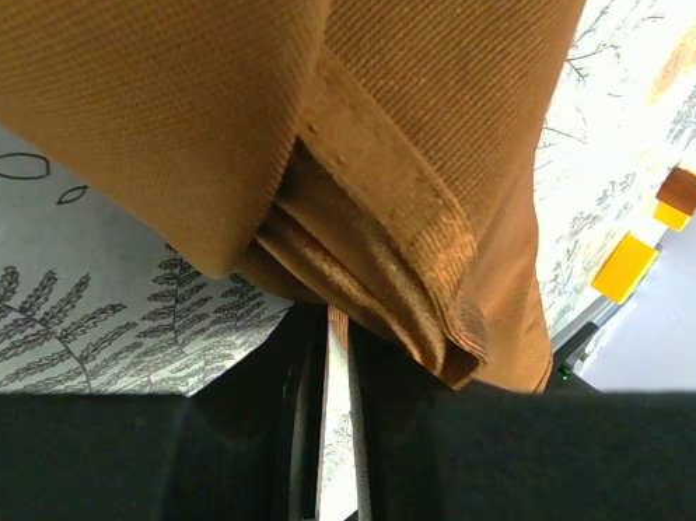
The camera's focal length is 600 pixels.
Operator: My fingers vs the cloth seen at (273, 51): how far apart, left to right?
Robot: Left by 0.005 m
